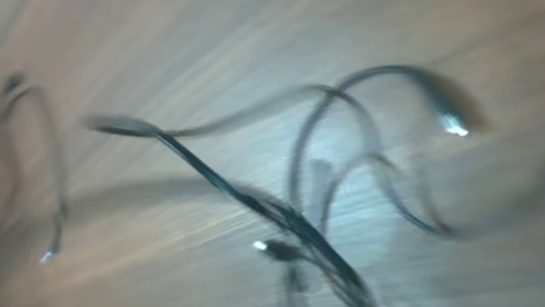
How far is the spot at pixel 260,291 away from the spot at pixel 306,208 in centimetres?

about 9.0cm

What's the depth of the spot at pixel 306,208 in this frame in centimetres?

about 34.5cm

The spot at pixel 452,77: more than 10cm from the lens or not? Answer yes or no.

yes

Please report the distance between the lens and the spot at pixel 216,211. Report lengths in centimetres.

about 41.9cm

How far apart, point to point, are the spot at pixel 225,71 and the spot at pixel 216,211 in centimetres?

about 12.0cm

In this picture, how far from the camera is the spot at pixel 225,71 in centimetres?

about 40.4cm

